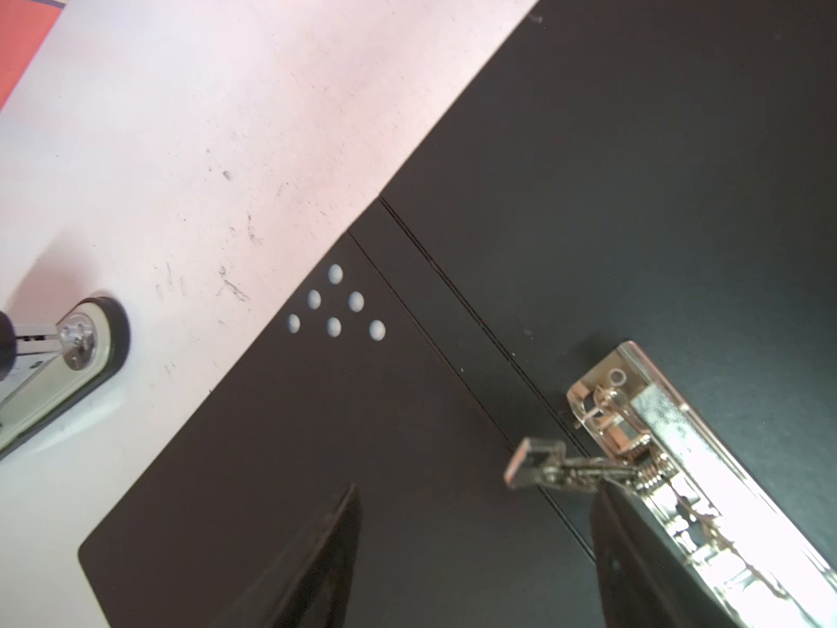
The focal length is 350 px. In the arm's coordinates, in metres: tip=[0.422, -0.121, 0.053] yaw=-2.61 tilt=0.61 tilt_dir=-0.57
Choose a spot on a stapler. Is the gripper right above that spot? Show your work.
Stapler: pixel (49, 363)
Where the gripper would land: (497, 460)
Error right in the image ~ -0.242 m
Error up in the image ~ 0.030 m
Image right, in the arm's axes = (cos(yaw), sin(yaw)) = (cos(-2.61), sin(-2.61)) = (-0.862, -0.507)
Image up, in the arm's axes = (-sin(yaw), cos(yaw)) = (0.507, -0.862)
Move = error right * image right + error up * image up = -0.242 * (-0.862, -0.507) + 0.030 * (0.507, -0.862) = (0.224, 0.097) m
Goal = tip + move = (0.422, -0.121) + (0.224, 0.097) = (0.646, -0.024) m
Distance to move = sqrt(0.224**2 + 0.097**2) = 0.244 m
Lined up (within 0.02 m)? 0.244 >= 0.02, so no
